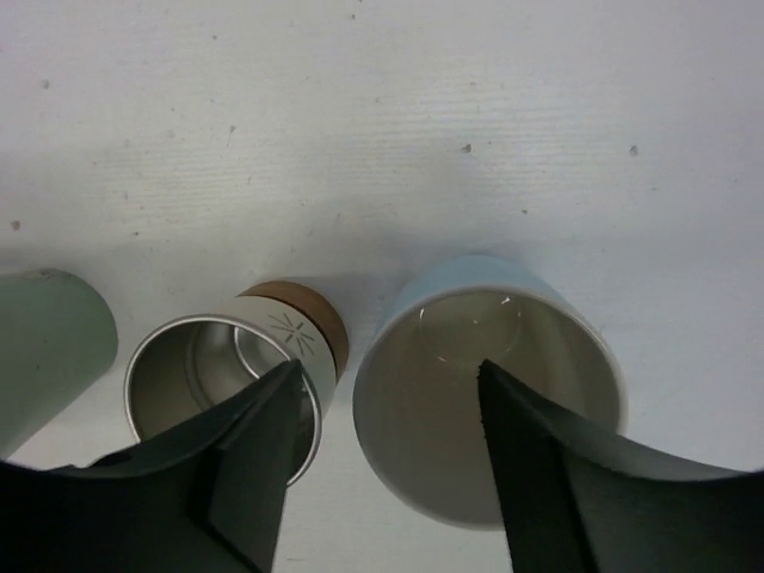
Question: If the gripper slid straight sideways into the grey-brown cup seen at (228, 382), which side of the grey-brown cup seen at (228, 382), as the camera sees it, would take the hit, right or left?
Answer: right

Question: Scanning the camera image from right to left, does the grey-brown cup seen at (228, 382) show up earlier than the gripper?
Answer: no

